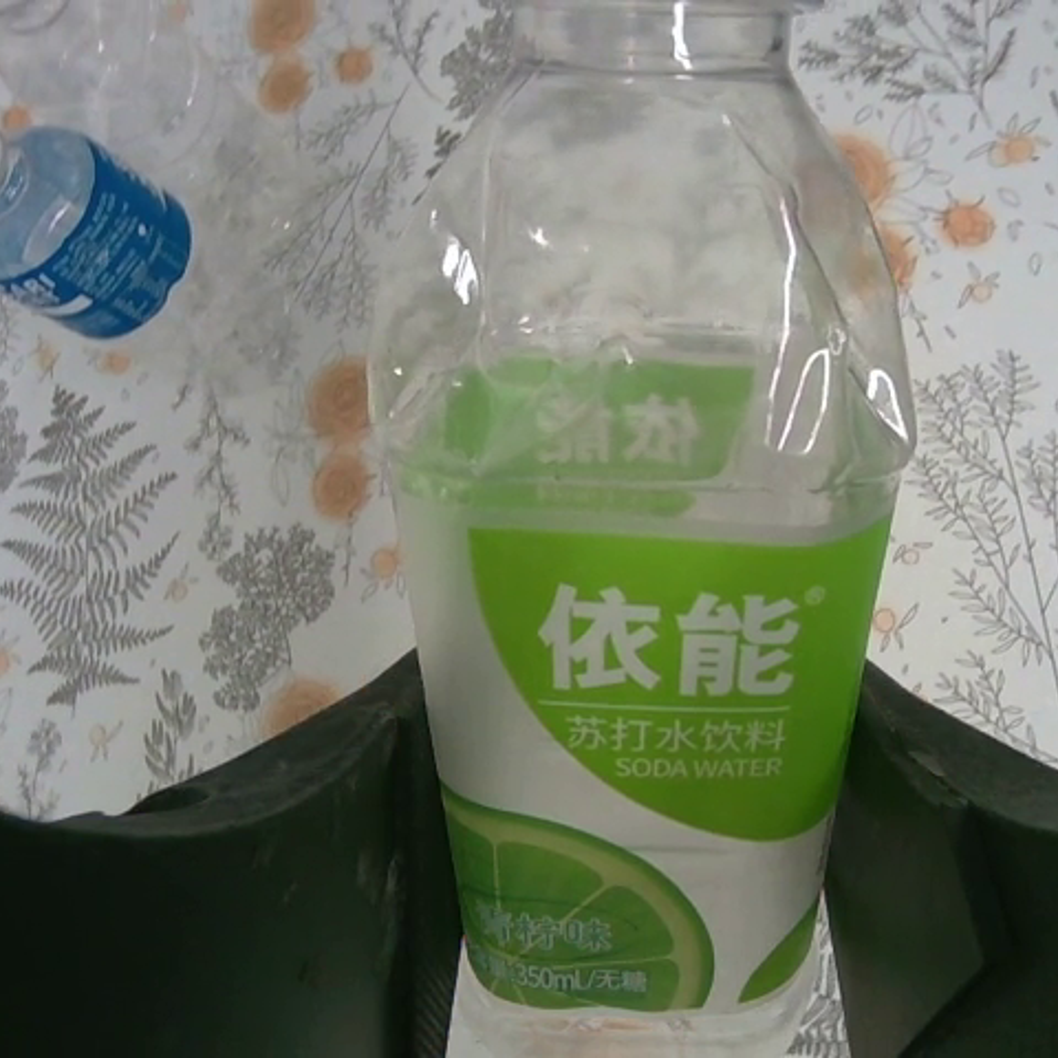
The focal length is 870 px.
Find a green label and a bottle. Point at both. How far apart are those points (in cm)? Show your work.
Green label: pixel (691, 666), depth ≈ 9.0 cm
Bottle: pixel (58, 225), depth ≈ 29.3 cm
Gap across the image ≈ 23.5 cm
Depth gap = 29.3 − 9.0 = 20.3 cm
Straight-line distance = √(gap across the image² + depth gap²) = √(23.5² + 20.3²) = 31.1 cm
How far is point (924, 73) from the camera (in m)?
0.364
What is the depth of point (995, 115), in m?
0.354
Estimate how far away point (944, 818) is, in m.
0.071
